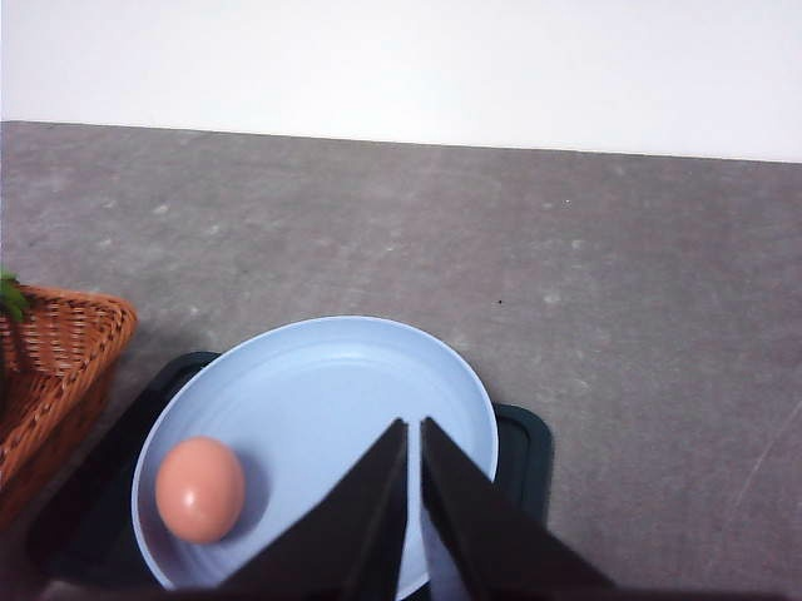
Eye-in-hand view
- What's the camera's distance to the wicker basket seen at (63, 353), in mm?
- About 399 mm
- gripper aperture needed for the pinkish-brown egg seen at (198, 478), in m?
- About 0.043 m
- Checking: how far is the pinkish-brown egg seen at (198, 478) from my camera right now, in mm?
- About 285 mm
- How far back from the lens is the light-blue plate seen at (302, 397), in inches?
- About 14.5 in
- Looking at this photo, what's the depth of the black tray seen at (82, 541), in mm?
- About 306 mm
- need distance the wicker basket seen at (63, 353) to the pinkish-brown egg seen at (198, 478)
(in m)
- About 0.186 m
